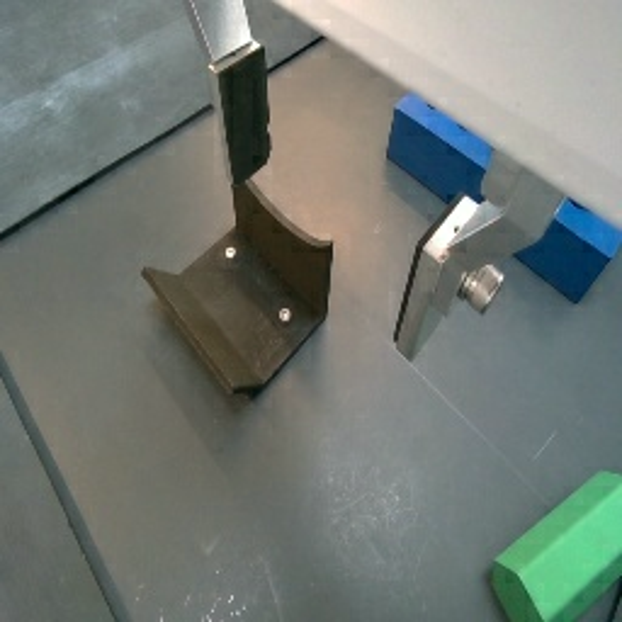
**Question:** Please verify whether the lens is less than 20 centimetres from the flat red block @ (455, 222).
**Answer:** not in frame

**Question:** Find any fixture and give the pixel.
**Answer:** (244, 304)

